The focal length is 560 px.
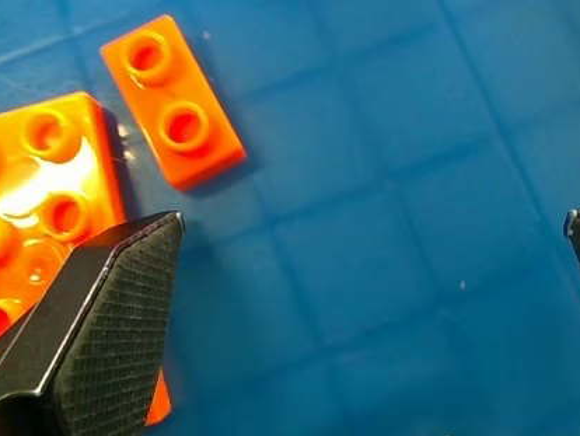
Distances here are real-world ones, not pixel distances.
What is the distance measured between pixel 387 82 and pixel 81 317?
79mm

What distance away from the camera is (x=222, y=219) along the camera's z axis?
0.112 metres

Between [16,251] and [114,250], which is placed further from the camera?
[16,251]

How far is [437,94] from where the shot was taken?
0.116m

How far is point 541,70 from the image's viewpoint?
4.60 inches

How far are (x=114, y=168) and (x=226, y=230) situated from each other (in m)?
0.026

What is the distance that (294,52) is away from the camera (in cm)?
11.7

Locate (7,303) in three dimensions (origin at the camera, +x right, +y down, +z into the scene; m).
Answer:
(-0.049, 0.015, 0.096)

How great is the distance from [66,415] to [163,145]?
2.30 inches

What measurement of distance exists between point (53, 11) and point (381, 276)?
0.091 m

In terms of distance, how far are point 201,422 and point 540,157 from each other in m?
0.086

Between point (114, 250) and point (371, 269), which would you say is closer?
point (114, 250)

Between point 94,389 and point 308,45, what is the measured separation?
8.2 cm

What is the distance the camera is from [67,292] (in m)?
0.068

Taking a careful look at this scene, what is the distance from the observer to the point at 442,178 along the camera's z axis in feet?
0.372

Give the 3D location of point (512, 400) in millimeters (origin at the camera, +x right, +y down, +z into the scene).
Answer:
(42, 34, 107)

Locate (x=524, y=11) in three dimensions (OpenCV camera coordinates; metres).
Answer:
(0.052, -0.046, 0.119)

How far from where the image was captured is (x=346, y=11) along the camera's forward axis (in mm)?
118

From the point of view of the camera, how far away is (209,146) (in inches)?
4.17

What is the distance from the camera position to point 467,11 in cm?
11.8

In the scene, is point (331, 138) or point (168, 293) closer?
point (168, 293)
